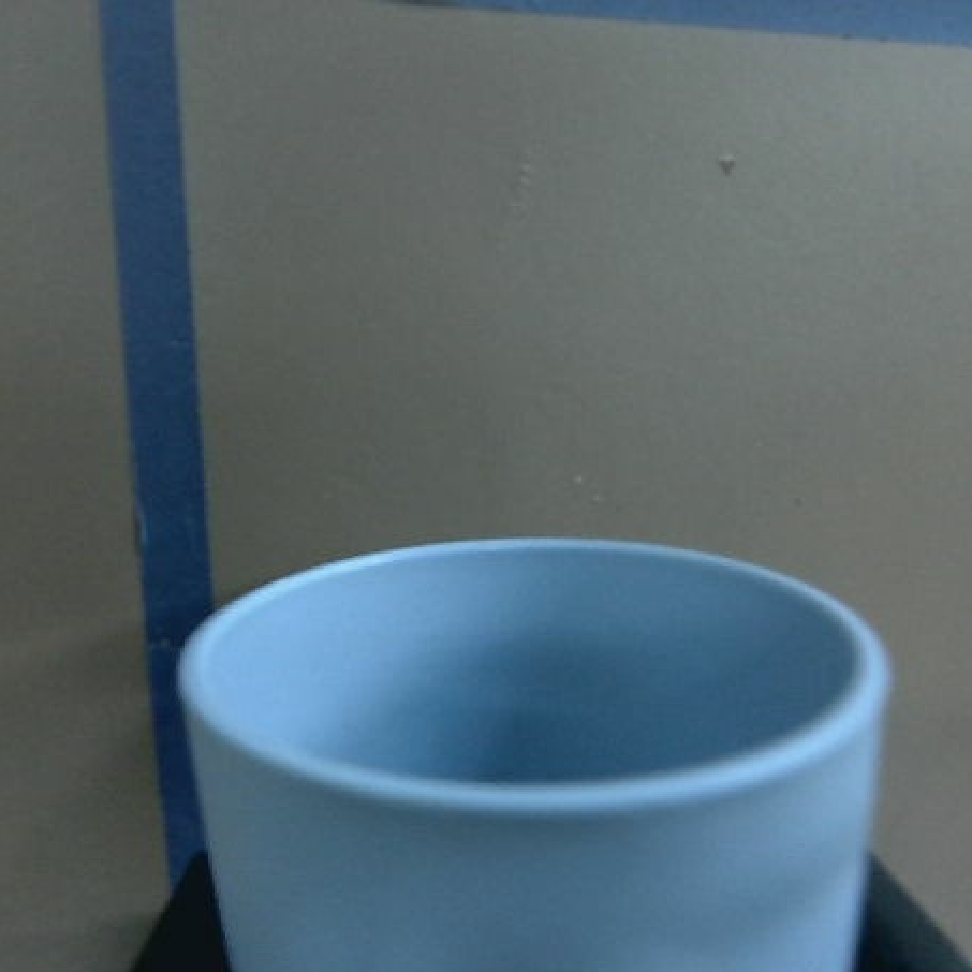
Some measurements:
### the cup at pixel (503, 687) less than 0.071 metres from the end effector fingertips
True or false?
True.

